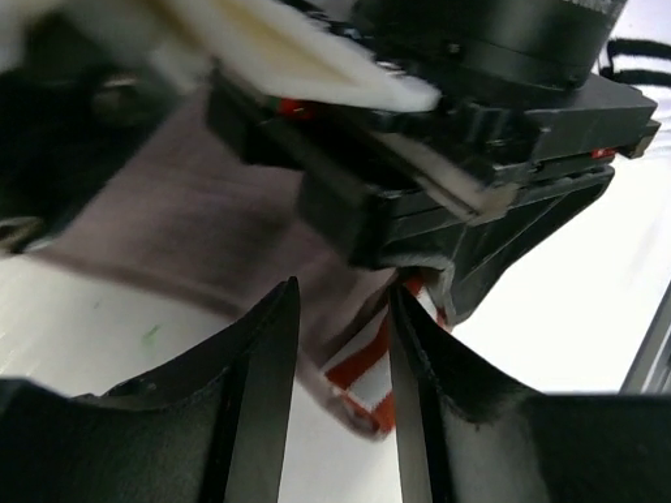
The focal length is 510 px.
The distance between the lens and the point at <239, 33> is 7 cm.
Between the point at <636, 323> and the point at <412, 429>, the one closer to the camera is the point at <412, 429>.
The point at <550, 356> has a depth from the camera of 25 cm.
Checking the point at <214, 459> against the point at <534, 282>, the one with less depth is the point at <214, 459>.
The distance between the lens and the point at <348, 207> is 9 cm.
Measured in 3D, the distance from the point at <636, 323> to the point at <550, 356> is 8 cm.
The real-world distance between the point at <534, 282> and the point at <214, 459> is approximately 21 cm.
